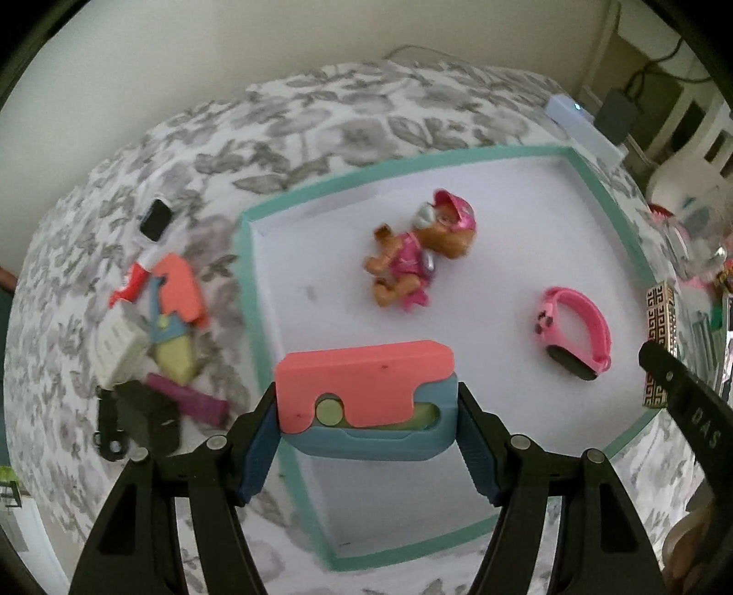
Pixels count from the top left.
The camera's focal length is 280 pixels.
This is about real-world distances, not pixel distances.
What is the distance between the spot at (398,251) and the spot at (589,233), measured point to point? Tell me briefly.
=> Roughly 179 millimeters in a straight line.
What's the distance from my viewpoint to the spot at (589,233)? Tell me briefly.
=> Around 177 millimeters.
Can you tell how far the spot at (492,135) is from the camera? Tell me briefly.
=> Close to 215 millimeters.
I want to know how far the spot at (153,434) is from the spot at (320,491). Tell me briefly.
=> Looks like 115 millimeters.
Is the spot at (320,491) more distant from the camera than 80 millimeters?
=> yes
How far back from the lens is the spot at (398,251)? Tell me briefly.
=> Looks like 156 millimeters.
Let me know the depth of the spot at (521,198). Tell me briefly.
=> The camera is 189 millimeters from the spot at (521,198).
